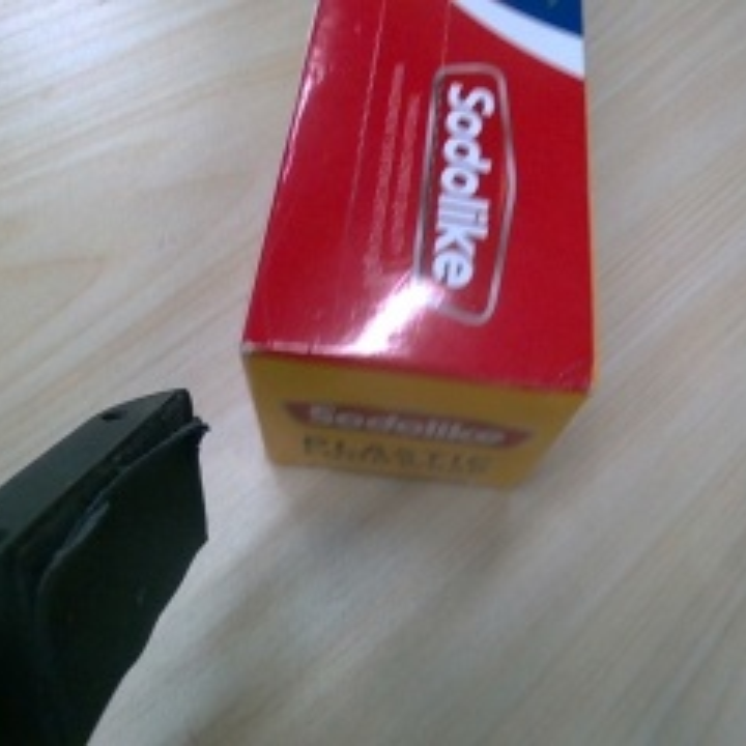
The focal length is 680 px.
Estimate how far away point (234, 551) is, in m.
0.13
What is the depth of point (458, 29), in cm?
12.2
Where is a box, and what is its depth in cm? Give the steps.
Location: (418, 340)
Edge pixels: (265, 242), (589, 242)
Span in the image = 589 − 265 = 324 px
Actual span ≈ 5.0 cm
Depth = focal length × actual span ÷ span in the image = 680 × 5.0 ÷ 324 = 10.5 cm
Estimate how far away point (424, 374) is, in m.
0.10
